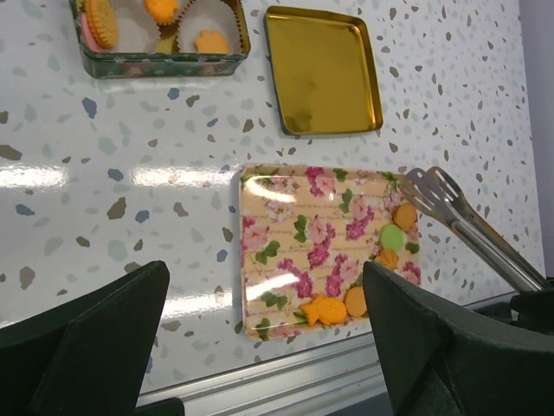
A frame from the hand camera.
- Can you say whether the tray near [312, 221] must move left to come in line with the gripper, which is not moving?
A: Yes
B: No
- A
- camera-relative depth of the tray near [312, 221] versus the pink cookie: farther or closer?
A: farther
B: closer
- A
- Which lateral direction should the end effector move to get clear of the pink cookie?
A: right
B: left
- A
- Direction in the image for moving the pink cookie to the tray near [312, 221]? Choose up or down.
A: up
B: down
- B
